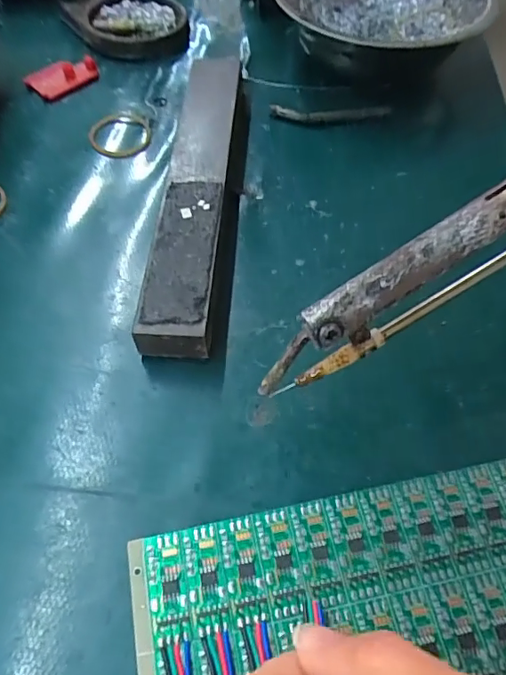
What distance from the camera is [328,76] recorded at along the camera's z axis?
0.306 m

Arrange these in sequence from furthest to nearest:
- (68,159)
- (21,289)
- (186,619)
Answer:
(68,159) → (21,289) → (186,619)

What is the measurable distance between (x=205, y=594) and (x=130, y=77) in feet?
0.982

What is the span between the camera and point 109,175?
26.6 cm

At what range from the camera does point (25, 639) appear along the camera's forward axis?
152 millimetres

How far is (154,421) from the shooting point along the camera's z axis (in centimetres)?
19.5

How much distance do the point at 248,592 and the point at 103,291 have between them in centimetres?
13.8

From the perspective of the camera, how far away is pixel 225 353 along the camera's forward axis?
0.208 m

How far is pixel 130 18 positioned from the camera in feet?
1.124

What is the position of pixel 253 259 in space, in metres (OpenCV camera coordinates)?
(0.000, -0.036, 0.236)

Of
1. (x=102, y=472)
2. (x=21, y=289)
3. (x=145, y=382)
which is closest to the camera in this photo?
(x=102, y=472)

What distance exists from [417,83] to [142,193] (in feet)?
0.602

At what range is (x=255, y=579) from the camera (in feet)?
0.523

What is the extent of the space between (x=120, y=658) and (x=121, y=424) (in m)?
0.076

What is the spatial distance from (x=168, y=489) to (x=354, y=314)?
0.090m

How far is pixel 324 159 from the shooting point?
0.270 m

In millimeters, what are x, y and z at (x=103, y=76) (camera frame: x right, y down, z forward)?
(-93, -162, 322)

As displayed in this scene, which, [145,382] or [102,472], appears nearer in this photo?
[102,472]

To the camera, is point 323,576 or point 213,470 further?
point 213,470

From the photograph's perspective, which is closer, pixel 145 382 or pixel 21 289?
pixel 145 382

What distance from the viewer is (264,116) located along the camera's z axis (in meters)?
0.294

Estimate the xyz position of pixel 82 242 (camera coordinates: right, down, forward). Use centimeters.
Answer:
(-8.0, -4.5, 24.1)

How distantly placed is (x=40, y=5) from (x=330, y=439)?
353mm
